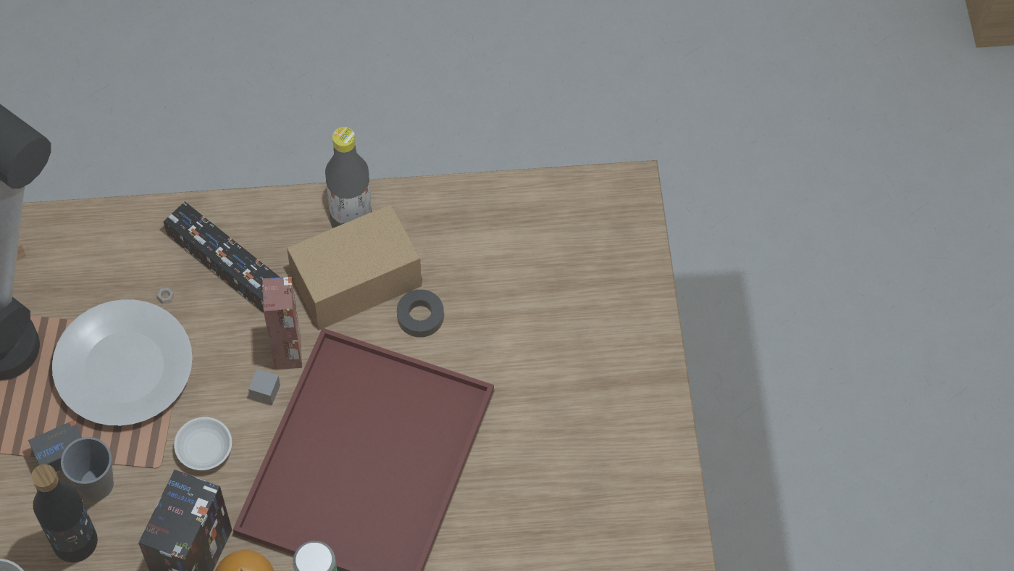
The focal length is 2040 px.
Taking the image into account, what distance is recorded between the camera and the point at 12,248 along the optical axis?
2627 millimetres

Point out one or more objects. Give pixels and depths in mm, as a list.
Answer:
- bottle (347, 180): 2794 mm
- nut (166, 299): 2866 mm

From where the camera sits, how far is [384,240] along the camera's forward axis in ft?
9.29

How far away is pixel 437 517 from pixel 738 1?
1810 mm

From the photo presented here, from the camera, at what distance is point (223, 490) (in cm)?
274.8

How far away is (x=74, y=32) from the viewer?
4120mm

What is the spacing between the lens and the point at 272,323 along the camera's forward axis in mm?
2704

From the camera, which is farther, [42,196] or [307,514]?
[42,196]

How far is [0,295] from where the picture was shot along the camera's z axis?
267.7 centimetres

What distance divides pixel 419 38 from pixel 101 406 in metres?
1.55

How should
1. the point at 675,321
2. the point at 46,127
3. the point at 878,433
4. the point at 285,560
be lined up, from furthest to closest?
the point at 46,127 > the point at 878,433 > the point at 675,321 > the point at 285,560

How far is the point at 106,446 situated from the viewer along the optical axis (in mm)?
2683

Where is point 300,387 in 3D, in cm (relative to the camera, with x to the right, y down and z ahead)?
(-28.2, 13.9, 280.1)

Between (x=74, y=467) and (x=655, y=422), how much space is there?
0.79 metres

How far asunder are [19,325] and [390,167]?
1353 millimetres

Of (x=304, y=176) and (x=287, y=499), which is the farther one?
(x=304, y=176)

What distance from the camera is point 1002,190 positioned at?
3998 millimetres

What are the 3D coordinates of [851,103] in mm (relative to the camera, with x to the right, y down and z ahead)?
(688, -362, 4082)
